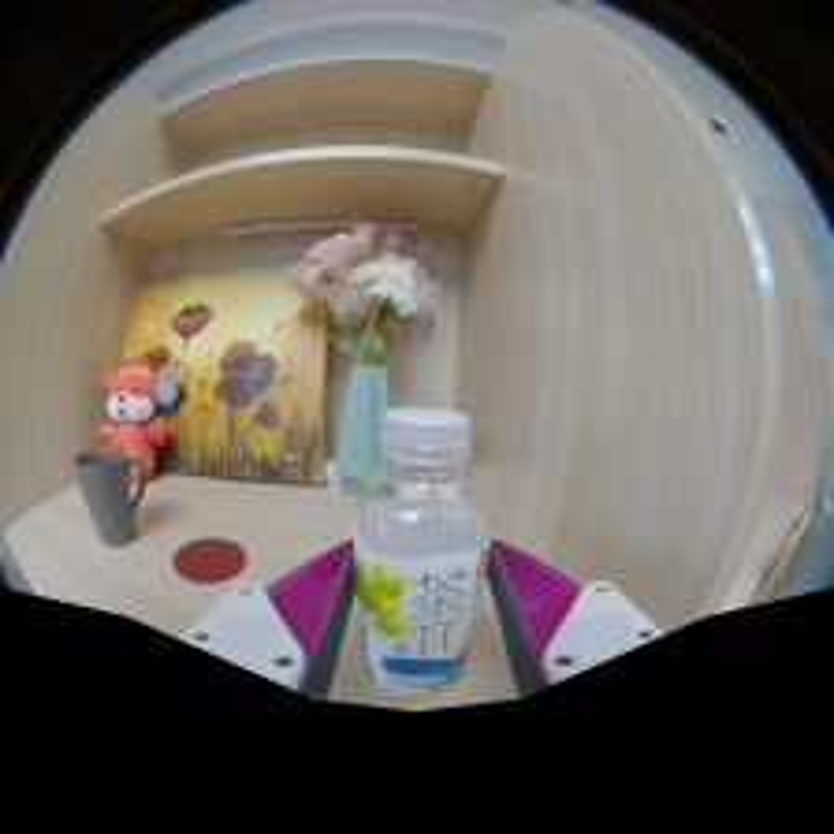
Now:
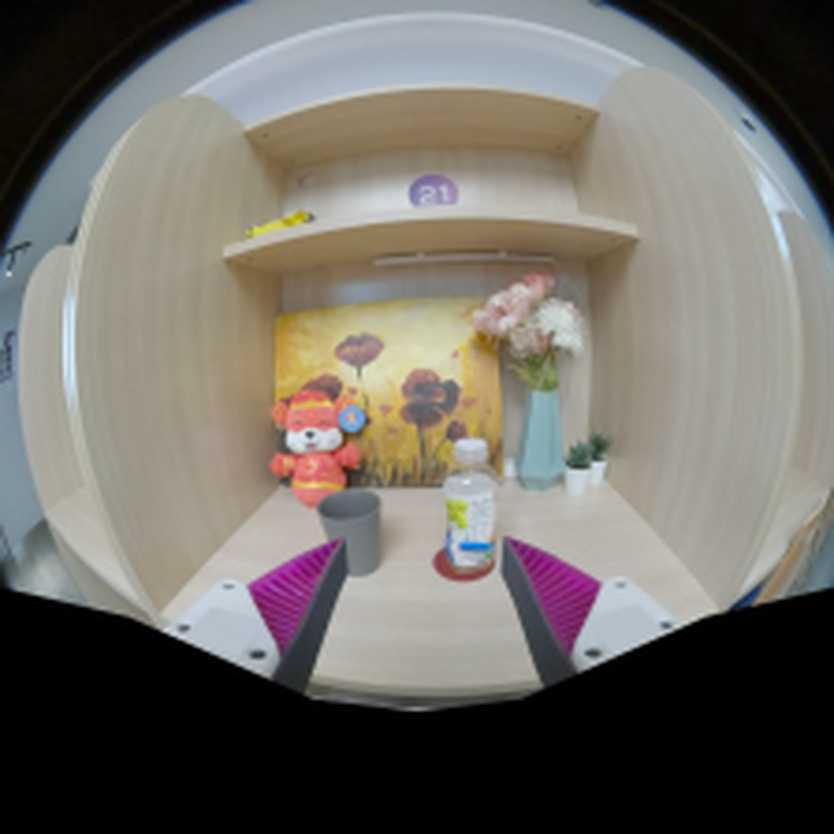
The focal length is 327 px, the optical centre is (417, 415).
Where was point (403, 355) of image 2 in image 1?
[229, 326]
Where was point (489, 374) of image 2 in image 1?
[313, 349]
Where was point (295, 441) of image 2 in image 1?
[111, 406]
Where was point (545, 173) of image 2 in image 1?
[431, 147]
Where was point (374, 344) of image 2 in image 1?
[204, 314]
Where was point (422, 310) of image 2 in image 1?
[256, 279]
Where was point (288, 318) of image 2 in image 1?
[146, 289]
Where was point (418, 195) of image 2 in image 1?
hidden
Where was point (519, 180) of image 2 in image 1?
hidden
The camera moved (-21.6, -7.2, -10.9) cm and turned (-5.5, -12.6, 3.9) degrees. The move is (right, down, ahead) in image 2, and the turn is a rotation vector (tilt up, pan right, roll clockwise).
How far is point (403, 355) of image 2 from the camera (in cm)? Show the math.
In image 1: (229, 326)
Lens distortion: too large to triangulate
Estimated depth ~ 67.2 cm
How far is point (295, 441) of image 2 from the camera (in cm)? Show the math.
In image 1: (111, 406)
Lens distortion: too large to triangulate
Estimated depth ~ 58.3 cm
